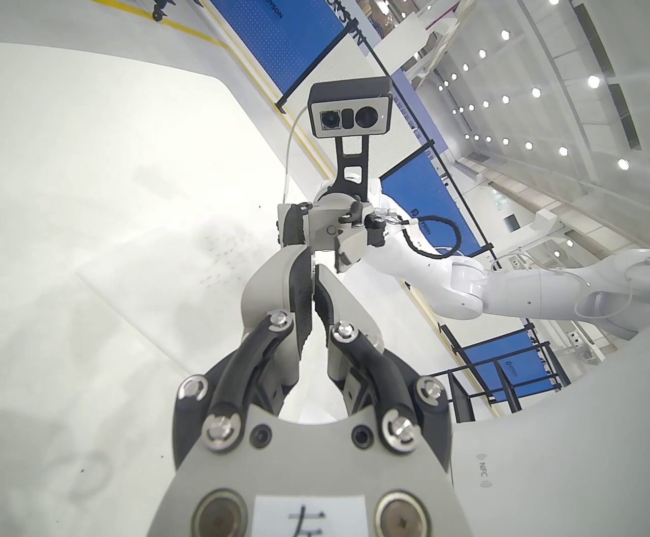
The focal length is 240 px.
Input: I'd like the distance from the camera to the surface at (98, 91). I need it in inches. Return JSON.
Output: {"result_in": 11.9}
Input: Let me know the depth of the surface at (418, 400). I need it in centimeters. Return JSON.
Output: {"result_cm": 6.7}
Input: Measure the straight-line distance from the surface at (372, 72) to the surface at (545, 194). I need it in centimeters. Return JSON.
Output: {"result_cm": 537.1}
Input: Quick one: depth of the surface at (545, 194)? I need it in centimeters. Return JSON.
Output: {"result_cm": 517.1}
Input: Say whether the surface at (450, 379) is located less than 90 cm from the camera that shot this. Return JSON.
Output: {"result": false}
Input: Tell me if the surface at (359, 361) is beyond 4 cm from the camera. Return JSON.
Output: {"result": true}
